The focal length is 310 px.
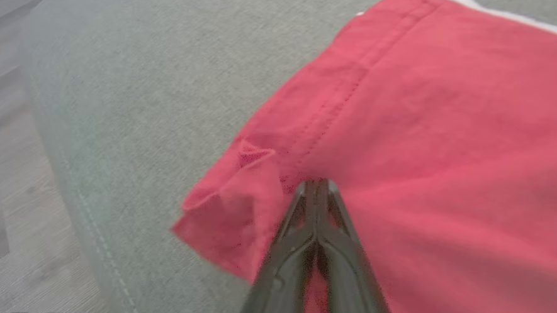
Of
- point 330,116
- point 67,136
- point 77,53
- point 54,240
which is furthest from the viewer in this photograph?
point 54,240

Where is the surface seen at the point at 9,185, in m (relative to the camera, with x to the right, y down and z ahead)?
(-0.600, 0.065, 0.739)

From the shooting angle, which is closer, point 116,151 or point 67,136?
point 116,151

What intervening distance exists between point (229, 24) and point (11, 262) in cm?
66.8

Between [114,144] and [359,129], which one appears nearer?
[359,129]

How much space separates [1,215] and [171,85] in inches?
28.27

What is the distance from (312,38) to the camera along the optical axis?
0.191 m

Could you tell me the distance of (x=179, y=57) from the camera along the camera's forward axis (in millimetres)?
225

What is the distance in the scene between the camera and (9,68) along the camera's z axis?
1083 millimetres

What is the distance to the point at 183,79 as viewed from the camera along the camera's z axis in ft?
0.690

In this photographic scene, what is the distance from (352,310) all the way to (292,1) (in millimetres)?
214

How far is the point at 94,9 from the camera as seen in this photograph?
0.320 metres

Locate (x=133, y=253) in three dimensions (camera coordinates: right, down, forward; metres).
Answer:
(-0.074, 0.050, 0.166)

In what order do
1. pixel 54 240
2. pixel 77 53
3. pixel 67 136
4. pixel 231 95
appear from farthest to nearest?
pixel 54 240, pixel 77 53, pixel 67 136, pixel 231 95

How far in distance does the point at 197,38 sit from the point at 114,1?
145 mm

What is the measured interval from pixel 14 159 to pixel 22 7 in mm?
994

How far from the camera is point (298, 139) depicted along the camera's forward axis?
10.8 centimetres

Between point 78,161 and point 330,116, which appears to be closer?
point 330,116

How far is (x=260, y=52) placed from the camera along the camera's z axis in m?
0.198

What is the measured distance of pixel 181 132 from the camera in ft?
0.611

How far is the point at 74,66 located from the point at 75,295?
0.434m

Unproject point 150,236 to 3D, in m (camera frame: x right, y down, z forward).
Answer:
(-0.065, 0.041, 0.165)

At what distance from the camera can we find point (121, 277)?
16.4 centimetres
